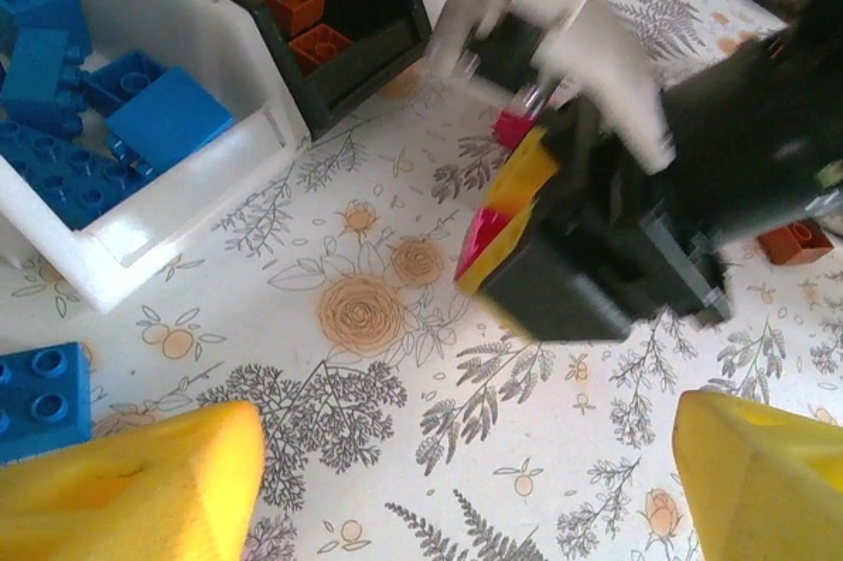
Which vertical line of a 3x3 composition grid lies farther from the dark blue plastic brick seen at x=43, y=98: left or right?
1) right 2) left
Answer: 1) right
To remove the dark blue plastic brick seen at x=43, y=98 from the shot by discarding one half, right or left, which half goes?
1) right 2) left
Answer: 2) left
